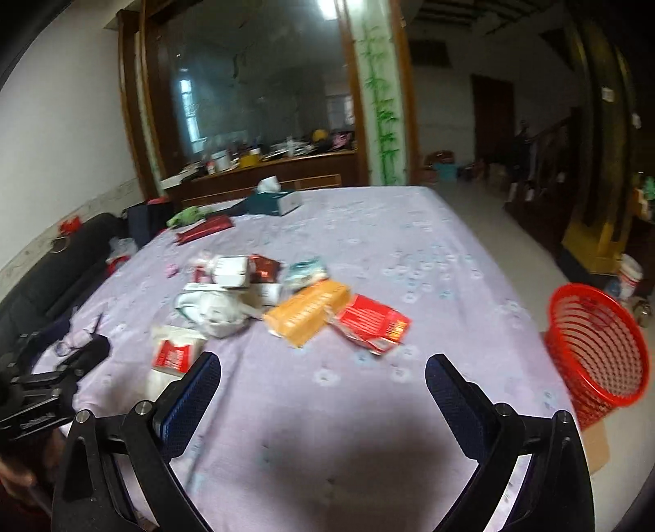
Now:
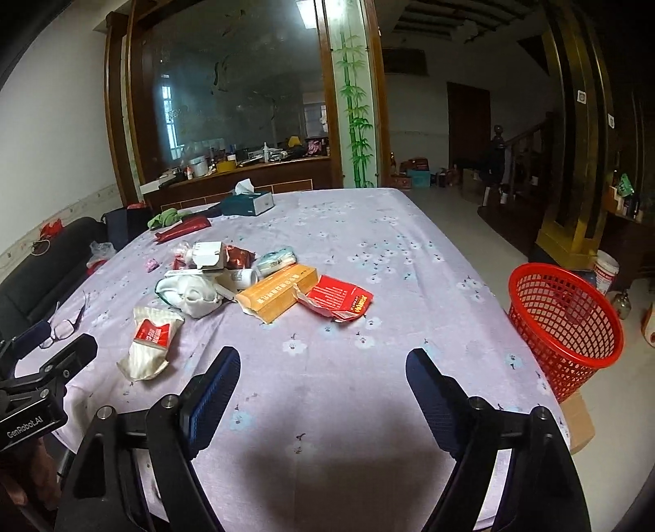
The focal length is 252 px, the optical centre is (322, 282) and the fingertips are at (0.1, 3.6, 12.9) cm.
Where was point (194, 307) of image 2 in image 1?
[217, 329]
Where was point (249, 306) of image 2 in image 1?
[278, 330]
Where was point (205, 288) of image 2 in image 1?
[228, 308]
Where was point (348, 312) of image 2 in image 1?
[384, 339]
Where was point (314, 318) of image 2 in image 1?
[347, 344]
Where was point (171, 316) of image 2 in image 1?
[192, 335]
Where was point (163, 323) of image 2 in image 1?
[184, 343]
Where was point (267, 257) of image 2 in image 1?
[296, 269]
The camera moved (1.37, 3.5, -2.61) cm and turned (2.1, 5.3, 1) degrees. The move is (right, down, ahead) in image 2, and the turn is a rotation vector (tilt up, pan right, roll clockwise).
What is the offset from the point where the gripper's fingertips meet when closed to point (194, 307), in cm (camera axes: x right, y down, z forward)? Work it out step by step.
In image 1: (217, 329)
Lens distortion: small
Corrected for the turn = (217, 329) rotated by (-2.1, -5.3, -1) degrees = (188, 343)
Parallax in y = 343 - 307 = 36 px
Pixels from centre = 343 - 282 = 61 px
Depth = (focal length * move down - pixels from centre * move ahead) / parallax = (252 * 3.5 - 61 * (-2.61)) / 36 = (882 - (-159.21)) / 36 = 1041.21 / 36 = 28.9 cm
Right of the camera: about -16.2 cm
Down from the camera: about 3.1 cm
Offset = (right, down, depth) - fingertips = (-16.2, 3.1, 28.9) - (0.1, 3.6, 12.9) = (-16.3, -0.5, 16.0) cm
Between the fingers? no
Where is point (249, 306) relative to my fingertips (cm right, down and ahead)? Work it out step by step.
In image 1: (278, 330)
Lens distortion: small
Corrected for the turn = (278, 330) rotated by (-2.1, -5.3, -1) degrees = (254, 342)
Parallax in y = 342 - 306 = 36 px
Pixels from centre = 342 - 282 = 60 px
Depth = (focal length * move down - pixels from centre * move ahead) / parallax = (252 * 3.5 - 60 * (-2.61)) / 36 = (882 - (-156.6)) / 36 = 1038.6 / 36 = 28.8 cm
Right of the camera: about -8.6 cm
Down from the camera: about 2.9 cm
Offset = (right, down, depth) - fingertips = (-8.6, 2.9, 28.8) - (0.1, 3.6, 12.9) = (-8.7, -0.7, 15.9) cm
Between the fingers? no
